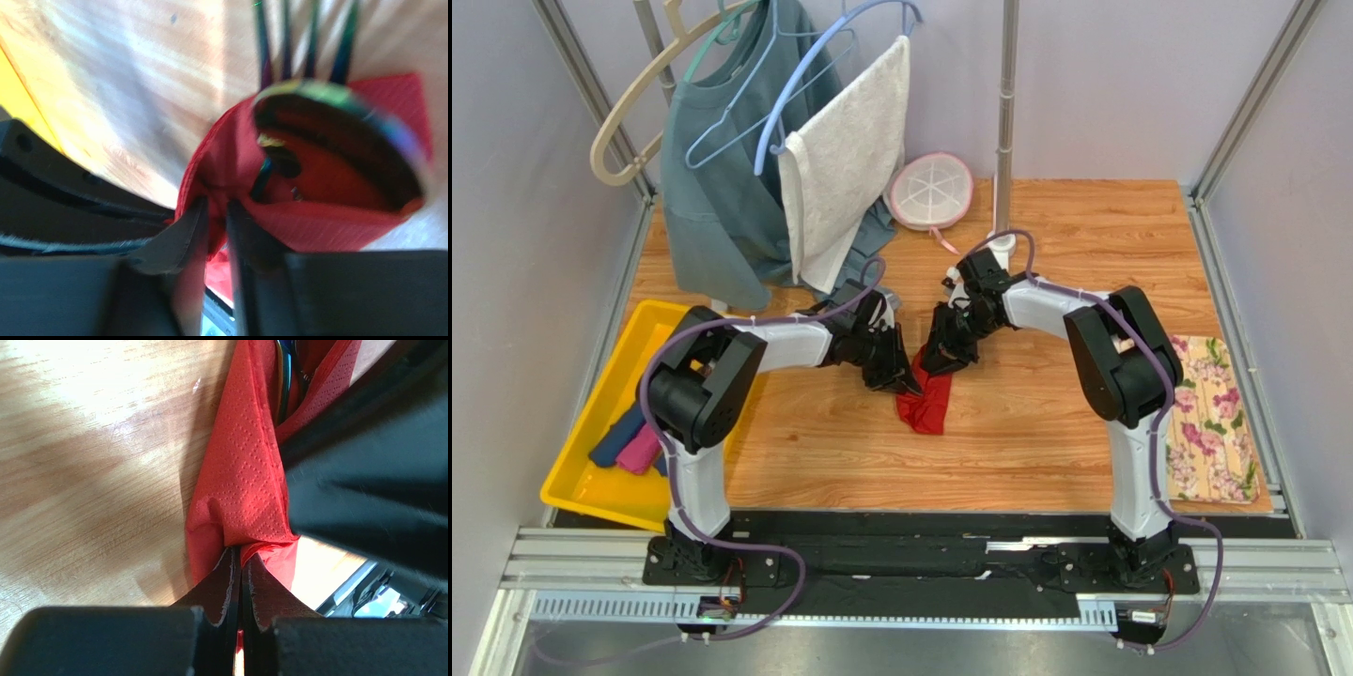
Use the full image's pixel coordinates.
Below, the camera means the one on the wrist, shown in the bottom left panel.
**Judging by depth only, is the spot at x=380, y=580 nearer to the viewer than the spot at x=51, y=601? (Y/N)**
N

**From this vantage point, how far off is the spot at x=407, y=398? A rough figure will do.**
approximately 3 inches

**What's the distance to the red paper napkin at pixel x=248, y=478 from the camera position? A rough figure will do.**
approximately 4 inches

**Estimate the distance between the camera and the spot at x=66, y=599. A rough figure will do.**
approximately 4 inches

